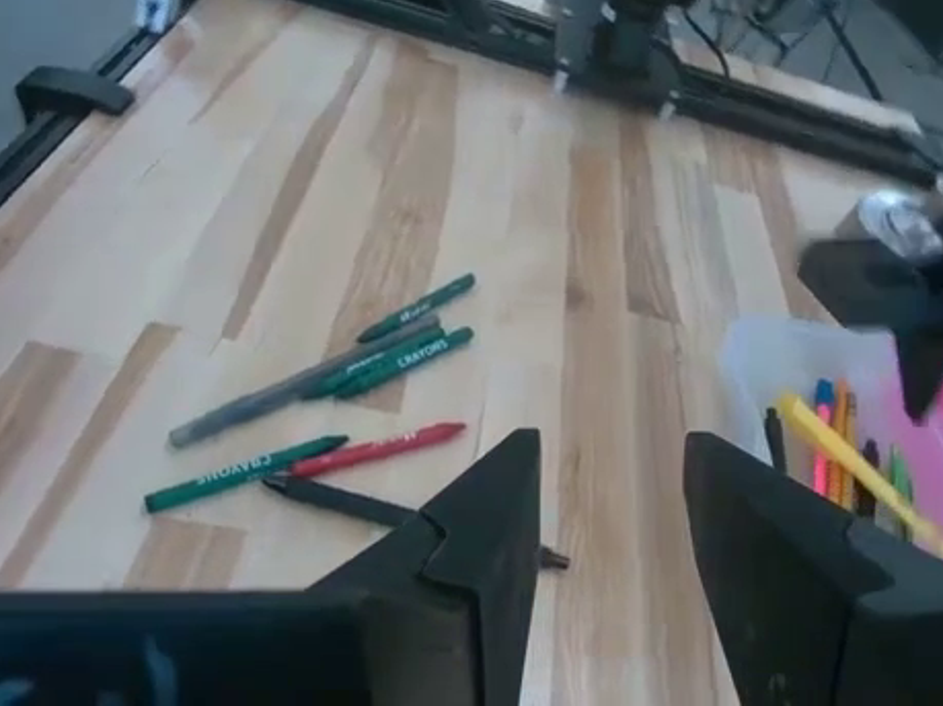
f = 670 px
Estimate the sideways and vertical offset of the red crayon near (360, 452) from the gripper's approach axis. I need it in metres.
It's 0.10m to the left and 0.11m down in the gripper's frame.
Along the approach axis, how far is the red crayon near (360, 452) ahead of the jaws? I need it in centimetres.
19cm more.
